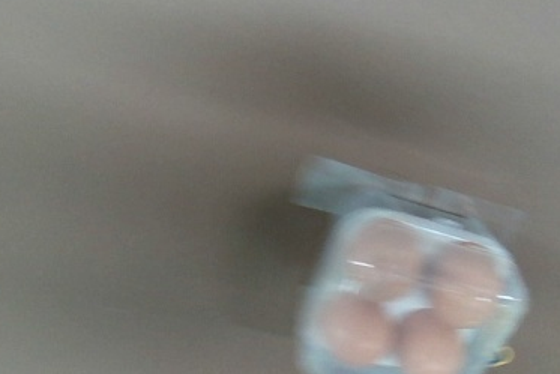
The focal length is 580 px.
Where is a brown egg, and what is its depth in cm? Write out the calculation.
Location: (431, 346)
Edges: (400, 348), (463, 348)
Size in pixels = 463 - 400 = 63 px
Actual size ≈ 3.5 cm
Depth = focal length * actual size / size in pixels = 580 * 3.5 / 63 = 32.2 cm
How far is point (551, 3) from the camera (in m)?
0.289
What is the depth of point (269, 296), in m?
0.365
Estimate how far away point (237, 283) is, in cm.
35.9
